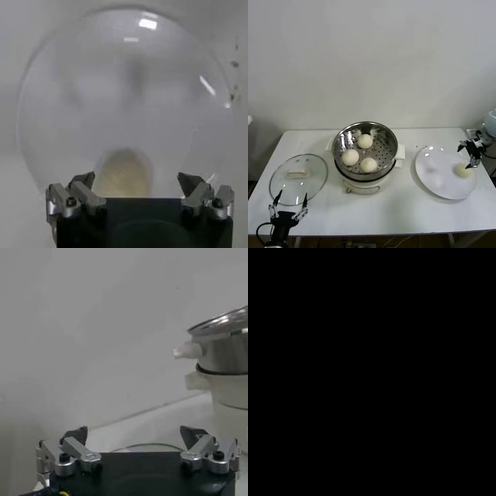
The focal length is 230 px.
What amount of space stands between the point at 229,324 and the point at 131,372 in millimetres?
426

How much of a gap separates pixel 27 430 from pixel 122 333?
438mm

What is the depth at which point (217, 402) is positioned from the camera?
0.395 m

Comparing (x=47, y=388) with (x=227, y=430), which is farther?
(x=47, y=388)

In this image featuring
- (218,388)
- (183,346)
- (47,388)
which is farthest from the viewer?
(47,388)

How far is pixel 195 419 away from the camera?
569mm

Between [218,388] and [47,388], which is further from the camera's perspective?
[47,388]

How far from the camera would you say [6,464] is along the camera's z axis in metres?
0.773

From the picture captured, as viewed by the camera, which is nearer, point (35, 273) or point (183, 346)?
point (183, 346)

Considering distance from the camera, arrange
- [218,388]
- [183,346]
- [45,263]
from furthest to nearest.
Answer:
[45,263], [183,346], [218,388]

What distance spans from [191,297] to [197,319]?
0.217 feet

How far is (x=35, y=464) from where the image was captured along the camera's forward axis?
772 millimetres

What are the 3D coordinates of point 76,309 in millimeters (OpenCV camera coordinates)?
(-141, -184, 681)

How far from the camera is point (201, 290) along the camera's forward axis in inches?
26.20

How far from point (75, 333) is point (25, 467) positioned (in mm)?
483

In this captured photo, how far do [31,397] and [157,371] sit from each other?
40.6cm

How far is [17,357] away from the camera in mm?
710

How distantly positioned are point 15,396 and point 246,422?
654 mm

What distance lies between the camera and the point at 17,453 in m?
0.765

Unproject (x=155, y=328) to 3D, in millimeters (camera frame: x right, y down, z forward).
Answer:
(93, -129, 687)

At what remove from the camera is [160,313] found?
0.680 m

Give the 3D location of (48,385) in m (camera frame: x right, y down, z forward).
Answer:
(-0.237, 0.042, 0.724)

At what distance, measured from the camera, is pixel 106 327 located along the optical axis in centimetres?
69.0
